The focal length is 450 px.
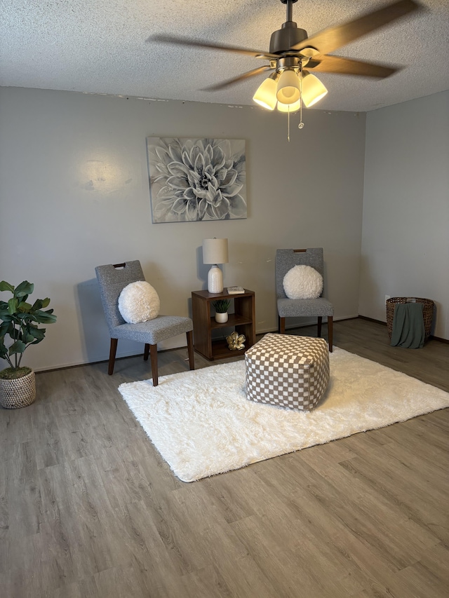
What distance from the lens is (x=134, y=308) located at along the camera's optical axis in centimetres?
373

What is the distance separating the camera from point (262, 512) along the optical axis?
2.12 meters

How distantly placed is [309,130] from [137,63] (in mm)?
2334

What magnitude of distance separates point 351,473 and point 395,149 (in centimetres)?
370

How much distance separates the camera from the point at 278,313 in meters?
4.66

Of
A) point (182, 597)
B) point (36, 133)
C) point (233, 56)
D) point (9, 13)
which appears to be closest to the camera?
point (182, 597)

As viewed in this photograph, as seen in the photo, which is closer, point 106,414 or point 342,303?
point 106,414

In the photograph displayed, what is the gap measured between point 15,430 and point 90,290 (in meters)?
1.46

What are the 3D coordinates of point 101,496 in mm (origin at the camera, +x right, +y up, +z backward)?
(-625, -1004, -2275)

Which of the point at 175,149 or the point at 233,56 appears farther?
the point at 175,149

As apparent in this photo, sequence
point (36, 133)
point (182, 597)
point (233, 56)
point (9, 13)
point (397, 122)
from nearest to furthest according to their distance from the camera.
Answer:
point (182, 597)
point (9, 13)
point (233, 56)
point (36, 133)
point (397, 122)

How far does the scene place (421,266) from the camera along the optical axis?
466cm

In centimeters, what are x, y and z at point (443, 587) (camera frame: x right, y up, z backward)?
(82, -108, -167)

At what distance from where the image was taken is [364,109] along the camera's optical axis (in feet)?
16.1

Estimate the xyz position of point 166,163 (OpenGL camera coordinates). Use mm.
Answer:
(-540, 1262, -4180)

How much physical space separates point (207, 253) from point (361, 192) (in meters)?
2.26

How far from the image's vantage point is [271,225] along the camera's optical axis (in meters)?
4.81

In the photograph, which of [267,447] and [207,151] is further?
[207,151]

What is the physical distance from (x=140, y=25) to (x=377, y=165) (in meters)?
3.44

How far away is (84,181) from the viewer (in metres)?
3.92

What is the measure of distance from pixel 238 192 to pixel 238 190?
2 cm

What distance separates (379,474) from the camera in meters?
2.38

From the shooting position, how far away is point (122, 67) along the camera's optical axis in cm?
315
